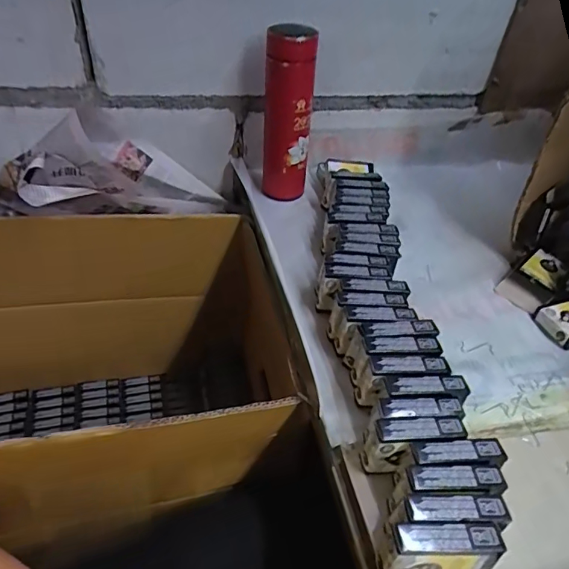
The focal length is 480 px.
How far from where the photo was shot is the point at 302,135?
67.7 cm

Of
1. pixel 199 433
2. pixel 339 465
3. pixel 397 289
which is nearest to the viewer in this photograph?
pixel 339 465

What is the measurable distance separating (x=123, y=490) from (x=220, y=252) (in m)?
0.373

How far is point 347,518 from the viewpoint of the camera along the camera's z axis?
1.279ft

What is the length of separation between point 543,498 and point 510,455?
0.132ft

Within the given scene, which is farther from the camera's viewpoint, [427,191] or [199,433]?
[427,191]

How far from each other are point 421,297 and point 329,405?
0.208 meters

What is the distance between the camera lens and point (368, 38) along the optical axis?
0.701 metres

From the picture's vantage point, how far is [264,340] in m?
0.920

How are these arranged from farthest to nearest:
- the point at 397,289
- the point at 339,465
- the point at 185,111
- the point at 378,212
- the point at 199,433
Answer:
the point at 185,111 > the point at 378,212 > the point at 397,289 > the point at 199,433 > the point at 339,465

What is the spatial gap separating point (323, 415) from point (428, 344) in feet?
0.382

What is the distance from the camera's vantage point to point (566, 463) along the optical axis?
1.417 feet

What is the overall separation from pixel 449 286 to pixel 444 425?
26.8 cm

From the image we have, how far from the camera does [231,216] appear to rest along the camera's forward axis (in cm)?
71.4

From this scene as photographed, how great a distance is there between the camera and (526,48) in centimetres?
75.6

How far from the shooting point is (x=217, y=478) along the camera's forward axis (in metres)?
0.541

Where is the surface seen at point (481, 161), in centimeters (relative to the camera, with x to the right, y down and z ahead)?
(36.8, -23.0, 89.7)

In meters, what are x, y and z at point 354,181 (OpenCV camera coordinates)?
(0.098, -0.146, 0.679)

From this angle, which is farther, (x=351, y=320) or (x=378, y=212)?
(x=378, y=212)

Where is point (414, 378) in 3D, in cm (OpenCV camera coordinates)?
(11.3, 8.1, 41.6)

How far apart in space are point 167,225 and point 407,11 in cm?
47.0

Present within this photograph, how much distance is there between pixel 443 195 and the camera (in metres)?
0.790
